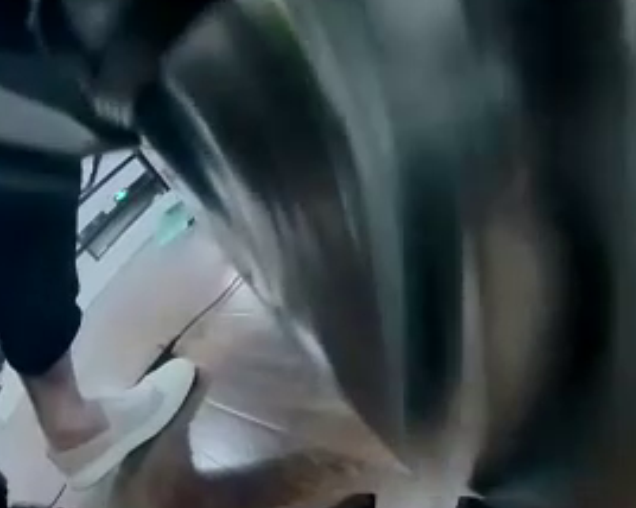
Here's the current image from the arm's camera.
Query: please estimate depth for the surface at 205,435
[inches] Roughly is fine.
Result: approximately 16 inches
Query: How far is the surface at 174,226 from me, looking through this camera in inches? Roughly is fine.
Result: approximately 56 inches
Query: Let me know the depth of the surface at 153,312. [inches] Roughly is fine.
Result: approximately 34 inches
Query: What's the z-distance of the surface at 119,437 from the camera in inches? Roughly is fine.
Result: approximately 16 inches
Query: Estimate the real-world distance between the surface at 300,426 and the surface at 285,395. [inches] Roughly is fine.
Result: approximately 2 inches
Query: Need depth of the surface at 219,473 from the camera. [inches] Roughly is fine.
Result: approximately 13 inches
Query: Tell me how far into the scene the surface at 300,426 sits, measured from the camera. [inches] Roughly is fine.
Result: approximately 13 inches
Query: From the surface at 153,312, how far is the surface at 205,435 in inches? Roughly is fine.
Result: approximately 21 inches
